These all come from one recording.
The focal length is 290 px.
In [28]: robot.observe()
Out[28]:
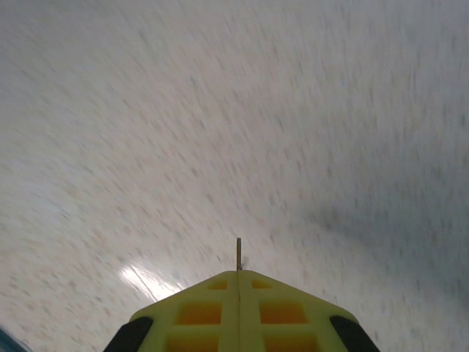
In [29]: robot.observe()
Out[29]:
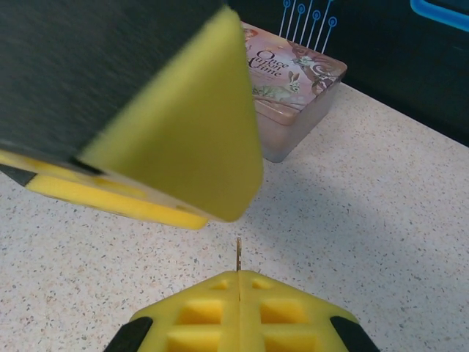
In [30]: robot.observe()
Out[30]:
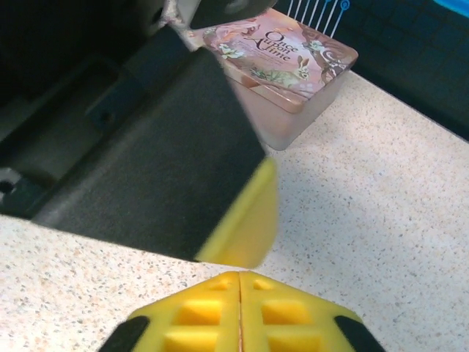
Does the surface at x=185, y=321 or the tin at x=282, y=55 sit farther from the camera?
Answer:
the tin at x=282, y=55
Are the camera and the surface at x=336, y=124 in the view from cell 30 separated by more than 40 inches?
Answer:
no
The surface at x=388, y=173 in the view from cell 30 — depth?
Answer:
15.8 inches
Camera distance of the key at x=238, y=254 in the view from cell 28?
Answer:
7.8 inches
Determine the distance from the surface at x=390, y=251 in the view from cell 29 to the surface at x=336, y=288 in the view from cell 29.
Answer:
3.5 inches
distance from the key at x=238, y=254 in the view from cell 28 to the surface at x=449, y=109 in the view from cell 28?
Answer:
6.6 inches
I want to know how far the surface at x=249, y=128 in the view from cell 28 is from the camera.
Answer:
8.4 inches
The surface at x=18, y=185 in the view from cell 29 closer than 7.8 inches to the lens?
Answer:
no
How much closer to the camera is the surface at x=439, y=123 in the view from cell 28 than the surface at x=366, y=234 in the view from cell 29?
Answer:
6.4 inches
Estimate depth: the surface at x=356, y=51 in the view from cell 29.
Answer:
21.1 inches
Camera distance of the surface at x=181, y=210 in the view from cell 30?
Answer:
2.6 inches
